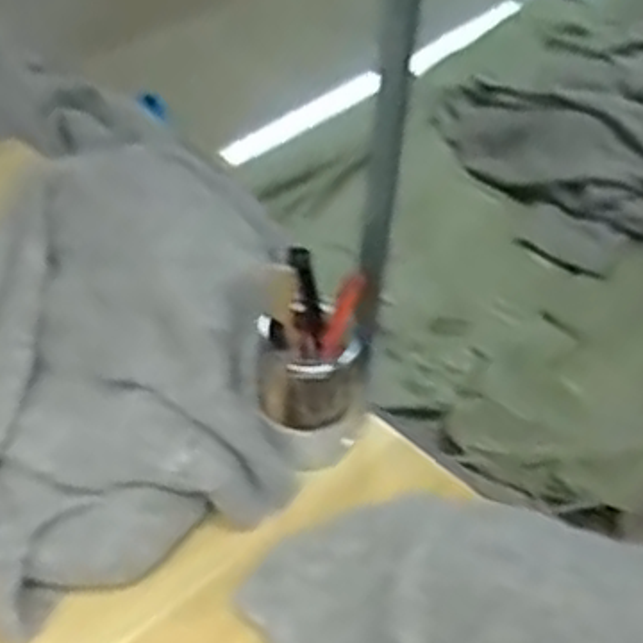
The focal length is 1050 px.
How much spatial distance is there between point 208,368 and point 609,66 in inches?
70.98

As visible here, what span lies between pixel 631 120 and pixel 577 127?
0.105 meters

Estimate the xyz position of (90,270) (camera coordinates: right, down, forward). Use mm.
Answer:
(-180, -39, 812)

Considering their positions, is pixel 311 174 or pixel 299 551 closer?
pixel 299 551

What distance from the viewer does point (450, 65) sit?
2405mm

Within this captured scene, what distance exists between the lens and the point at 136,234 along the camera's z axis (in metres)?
0.819

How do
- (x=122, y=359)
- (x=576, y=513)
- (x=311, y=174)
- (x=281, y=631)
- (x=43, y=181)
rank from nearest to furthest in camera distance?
(x=281, y=631)
(x=122, y=359)
(x=43, y=181)
(x=576, y=513)
(x=311, y=174)

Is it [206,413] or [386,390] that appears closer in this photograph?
[206,413]

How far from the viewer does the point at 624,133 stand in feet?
7.120

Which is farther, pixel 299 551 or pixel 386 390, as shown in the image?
pixel 386 390

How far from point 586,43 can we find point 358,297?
6.348 ft

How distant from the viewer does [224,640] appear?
0.687 m

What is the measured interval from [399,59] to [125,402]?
0.300 meters

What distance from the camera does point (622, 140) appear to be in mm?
2161

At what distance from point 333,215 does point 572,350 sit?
1.743ft

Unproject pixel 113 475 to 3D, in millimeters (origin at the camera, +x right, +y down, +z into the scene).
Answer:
(-146, 108, 723)

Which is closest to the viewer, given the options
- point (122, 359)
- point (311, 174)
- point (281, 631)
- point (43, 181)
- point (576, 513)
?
point (281, 631)

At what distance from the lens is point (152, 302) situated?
777 mm

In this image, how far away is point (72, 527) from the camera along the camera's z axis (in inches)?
27.28

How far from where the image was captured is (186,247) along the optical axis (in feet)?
2.672

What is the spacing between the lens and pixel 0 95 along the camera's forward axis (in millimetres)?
1408

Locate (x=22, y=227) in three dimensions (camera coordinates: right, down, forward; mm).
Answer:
(-236, -73, 828)

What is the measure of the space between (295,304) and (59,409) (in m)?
0.190
